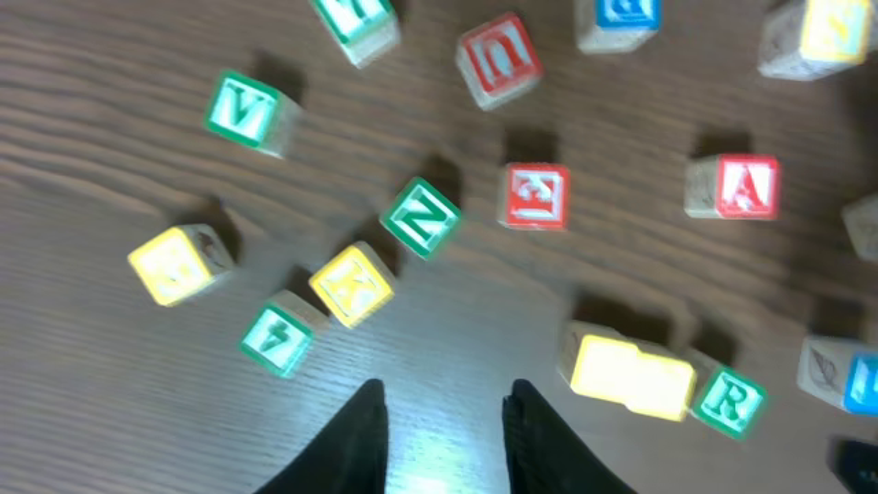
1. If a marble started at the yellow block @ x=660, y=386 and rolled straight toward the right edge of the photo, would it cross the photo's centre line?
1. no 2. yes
1
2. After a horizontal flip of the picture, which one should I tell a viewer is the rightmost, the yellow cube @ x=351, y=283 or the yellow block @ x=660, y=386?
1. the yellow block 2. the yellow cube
2
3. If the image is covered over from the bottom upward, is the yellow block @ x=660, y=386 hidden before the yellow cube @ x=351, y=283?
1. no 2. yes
2
